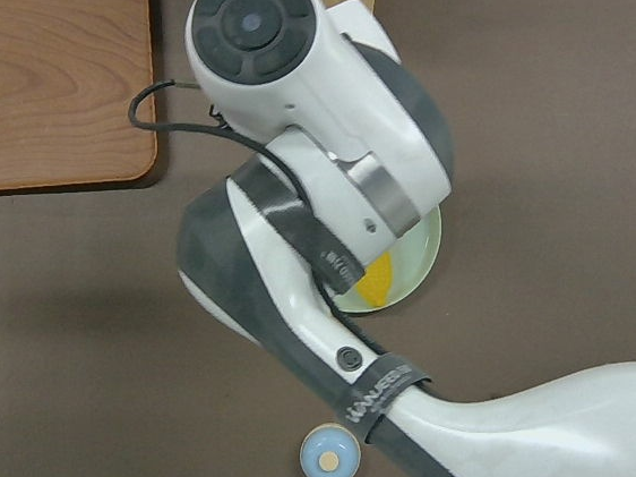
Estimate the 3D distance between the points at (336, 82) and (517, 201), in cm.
48.4
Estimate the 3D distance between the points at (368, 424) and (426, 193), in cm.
13.4
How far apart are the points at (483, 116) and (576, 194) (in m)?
0.135
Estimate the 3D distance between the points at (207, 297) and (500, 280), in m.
0.481
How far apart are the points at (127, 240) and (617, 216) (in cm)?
54.1
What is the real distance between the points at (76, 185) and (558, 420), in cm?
64.4
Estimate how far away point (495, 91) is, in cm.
87.1
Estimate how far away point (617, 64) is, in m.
0.875
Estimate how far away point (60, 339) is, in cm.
83.9
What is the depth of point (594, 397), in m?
0.368
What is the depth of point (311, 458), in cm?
79.5
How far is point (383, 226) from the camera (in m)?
0.440
